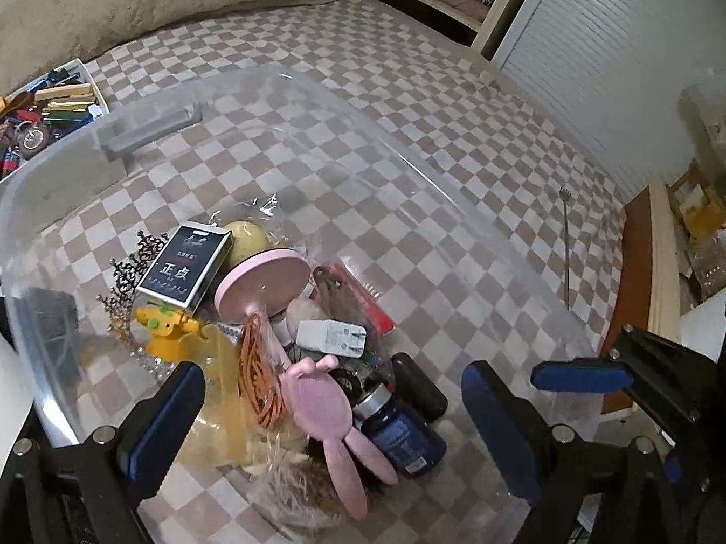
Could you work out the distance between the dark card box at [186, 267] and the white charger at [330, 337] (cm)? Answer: 14.0 centimetres.
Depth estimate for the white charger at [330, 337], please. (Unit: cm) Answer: 27.4 centimetres.
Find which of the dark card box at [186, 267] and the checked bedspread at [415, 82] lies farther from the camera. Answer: The checked bedspread.
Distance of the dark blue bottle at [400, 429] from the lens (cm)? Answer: 25.5 centimetres.
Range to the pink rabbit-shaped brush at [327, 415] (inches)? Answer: 9.7 inches.
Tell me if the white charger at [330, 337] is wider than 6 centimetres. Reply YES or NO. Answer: NO.
